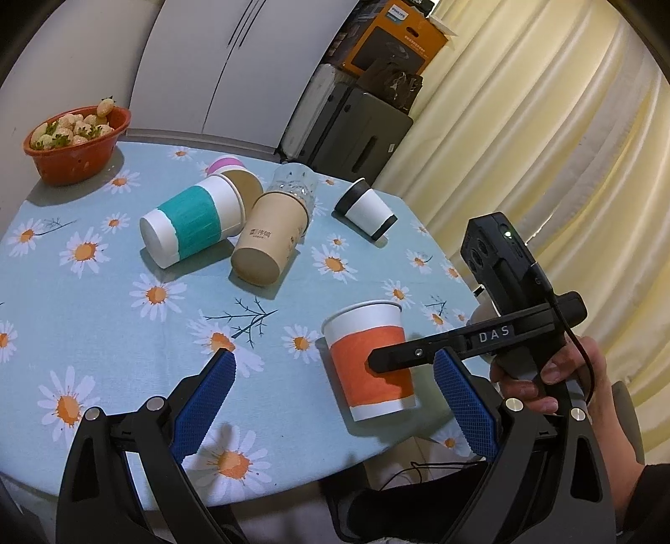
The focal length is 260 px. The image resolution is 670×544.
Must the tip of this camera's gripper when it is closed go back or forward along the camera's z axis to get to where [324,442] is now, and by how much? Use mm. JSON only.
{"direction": "forward", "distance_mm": 49}

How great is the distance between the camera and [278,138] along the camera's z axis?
143.8 cm

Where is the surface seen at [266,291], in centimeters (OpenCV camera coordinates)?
(-7.1, 1.1, 25.7)

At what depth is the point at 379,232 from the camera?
408mm

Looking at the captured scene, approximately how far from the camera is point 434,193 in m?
1.078

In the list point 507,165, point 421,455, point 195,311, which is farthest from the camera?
point 507,165

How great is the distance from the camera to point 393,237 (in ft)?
1.595

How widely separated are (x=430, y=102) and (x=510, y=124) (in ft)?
1.522

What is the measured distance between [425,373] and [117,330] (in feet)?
1.055

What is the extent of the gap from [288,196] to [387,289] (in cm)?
18.6

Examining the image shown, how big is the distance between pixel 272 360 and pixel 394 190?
1.225 meters

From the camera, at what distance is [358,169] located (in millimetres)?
1239

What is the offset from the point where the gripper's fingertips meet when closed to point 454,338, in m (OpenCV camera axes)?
(0.071, 0.000, 0.010)

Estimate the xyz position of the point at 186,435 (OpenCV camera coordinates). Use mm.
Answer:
(-49, 51, 63)

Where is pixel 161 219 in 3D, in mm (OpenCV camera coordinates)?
(-148, -51, 178)

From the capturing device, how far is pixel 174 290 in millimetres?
203

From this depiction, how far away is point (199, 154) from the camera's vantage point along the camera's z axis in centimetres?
36.7

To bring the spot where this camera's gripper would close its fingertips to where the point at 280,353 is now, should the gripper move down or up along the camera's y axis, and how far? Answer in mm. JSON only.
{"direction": "down", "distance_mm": 30}

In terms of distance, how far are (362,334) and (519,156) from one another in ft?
3.277

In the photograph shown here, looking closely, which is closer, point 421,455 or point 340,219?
point 340,219

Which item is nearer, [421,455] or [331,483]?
[331,483]

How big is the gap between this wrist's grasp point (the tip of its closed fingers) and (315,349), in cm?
11.5

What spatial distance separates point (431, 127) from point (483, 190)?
433mm

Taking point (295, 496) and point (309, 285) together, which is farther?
point (295, 496)

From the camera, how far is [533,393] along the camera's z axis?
14.7cm

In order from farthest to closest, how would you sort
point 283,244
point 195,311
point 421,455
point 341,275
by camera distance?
point 421,455
point 341,275
point 283,244
point 195,311

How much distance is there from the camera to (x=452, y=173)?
0.992m
